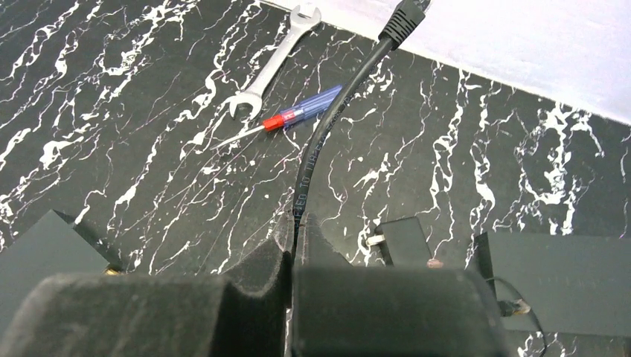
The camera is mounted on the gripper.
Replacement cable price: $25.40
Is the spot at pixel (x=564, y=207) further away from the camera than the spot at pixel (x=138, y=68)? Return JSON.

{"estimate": false}

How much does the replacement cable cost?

$25.40

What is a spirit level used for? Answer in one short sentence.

It is used to check whether a surface is perfectly horizontal or vertical.

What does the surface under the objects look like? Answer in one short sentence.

It is black with white marble-like veins.

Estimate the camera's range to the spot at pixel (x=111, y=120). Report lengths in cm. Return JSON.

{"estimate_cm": 42.7}

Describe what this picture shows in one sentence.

A dark gripper holds a black cable above a black, white-veined surface where a wrench, a screwdriver and several dark boxes lie.

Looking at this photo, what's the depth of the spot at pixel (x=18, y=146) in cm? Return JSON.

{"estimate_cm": 41.2}

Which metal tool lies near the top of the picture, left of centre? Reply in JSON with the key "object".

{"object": "wrench"}

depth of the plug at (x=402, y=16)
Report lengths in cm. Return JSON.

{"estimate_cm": 15.5}

